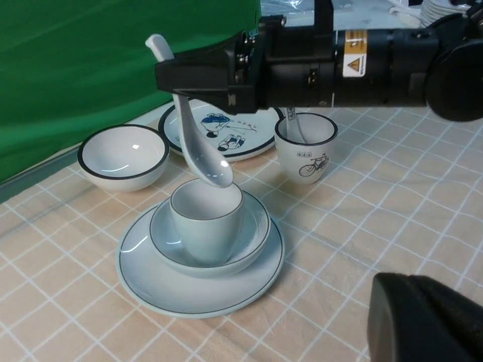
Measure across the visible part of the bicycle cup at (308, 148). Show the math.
True size ≈ 7.2 cm
Edge pixels: (275, 141), (333, 154)
Apparent size = √((333 - 275)² + (154 - 141)²) = 59 px
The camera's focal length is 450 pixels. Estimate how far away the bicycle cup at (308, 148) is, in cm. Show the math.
Distance = focal length × true size / apparent size = 450 × 7.2 / 59 = 54.9 cm
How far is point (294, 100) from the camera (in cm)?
35.2
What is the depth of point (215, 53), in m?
0.352
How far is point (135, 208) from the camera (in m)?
0.570
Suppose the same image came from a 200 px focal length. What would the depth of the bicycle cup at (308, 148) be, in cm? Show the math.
Distance = focal length × true size / apparent size = 200 × 7.2 / 59 = 24.4 cm
